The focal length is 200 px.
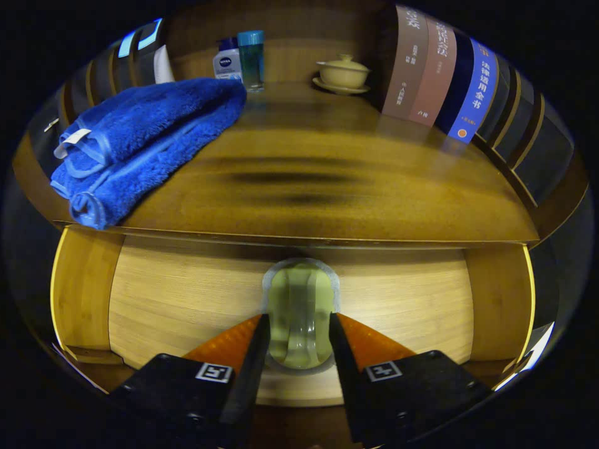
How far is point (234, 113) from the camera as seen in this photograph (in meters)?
0.166

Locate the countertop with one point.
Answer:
(296,181)

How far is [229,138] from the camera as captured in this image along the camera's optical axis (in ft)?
0.512

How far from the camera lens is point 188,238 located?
4.11 inches

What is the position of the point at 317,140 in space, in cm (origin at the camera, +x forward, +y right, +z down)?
(15.4, 1.5, -8.0)

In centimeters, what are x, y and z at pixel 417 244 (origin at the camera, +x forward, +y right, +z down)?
(10.1, 6.6, 1.2)

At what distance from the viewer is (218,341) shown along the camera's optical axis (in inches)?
3.46

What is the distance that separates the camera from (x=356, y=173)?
0.428 feet

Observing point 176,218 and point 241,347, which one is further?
point 176,218

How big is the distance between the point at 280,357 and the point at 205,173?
6.18 inches

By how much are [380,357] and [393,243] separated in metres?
0.067

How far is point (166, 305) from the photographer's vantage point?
15.1cm

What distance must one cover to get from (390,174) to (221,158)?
12.5cm

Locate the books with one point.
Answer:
(439,75)

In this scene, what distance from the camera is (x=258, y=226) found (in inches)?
4.12

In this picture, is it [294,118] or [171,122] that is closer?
[171,122]

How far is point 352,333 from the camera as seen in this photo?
0.099 m

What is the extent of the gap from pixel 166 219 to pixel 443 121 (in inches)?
12.59

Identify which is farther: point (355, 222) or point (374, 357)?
point (355, 222)
